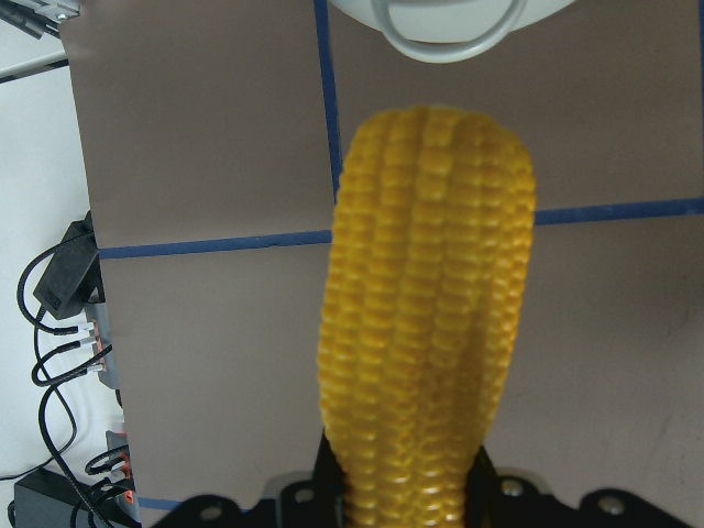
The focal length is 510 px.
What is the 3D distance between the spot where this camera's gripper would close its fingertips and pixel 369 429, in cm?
4.9

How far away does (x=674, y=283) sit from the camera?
0.318 metres

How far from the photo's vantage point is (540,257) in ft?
1.119

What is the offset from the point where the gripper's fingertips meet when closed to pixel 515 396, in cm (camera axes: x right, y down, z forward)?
(10.0, 3.6, 19.9)

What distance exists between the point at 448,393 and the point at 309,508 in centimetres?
3.9

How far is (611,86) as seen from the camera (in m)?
0.314

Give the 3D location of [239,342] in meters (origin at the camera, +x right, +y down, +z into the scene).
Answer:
(-0.098, 0.067, 0.426)

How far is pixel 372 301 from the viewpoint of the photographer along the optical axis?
11.5cm

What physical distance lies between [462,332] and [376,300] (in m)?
0.020

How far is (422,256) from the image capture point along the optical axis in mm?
112

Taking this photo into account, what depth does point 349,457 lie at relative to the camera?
119 mm

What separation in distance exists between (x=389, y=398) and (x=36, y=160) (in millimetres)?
592

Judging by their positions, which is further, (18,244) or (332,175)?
(18,244)

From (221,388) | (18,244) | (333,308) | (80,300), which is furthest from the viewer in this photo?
(18,244)

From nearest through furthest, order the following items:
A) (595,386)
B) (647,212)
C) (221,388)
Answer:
(647,212) < (595,386) < (221,388)

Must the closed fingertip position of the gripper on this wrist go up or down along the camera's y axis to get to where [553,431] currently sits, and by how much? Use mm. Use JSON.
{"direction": "down", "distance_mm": 59}

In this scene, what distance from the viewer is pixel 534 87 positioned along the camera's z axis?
12.91 inches

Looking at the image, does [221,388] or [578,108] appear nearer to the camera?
[578,108]

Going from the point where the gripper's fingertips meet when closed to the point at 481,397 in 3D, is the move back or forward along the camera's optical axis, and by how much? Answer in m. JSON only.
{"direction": "back", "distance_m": 0.042}

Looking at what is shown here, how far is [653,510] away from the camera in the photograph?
103 millimetres

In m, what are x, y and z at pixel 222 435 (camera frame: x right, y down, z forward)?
(-0.117, 0.151, 0.445)

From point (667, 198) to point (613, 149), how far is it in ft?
0.146

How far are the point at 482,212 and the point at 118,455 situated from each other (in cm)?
56.1

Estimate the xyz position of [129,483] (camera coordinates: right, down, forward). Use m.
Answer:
(-0.240, 0.232, 0.535)

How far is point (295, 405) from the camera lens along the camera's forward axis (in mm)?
418

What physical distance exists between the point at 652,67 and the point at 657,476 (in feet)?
0.863

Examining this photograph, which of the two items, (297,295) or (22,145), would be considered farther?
(22,145)
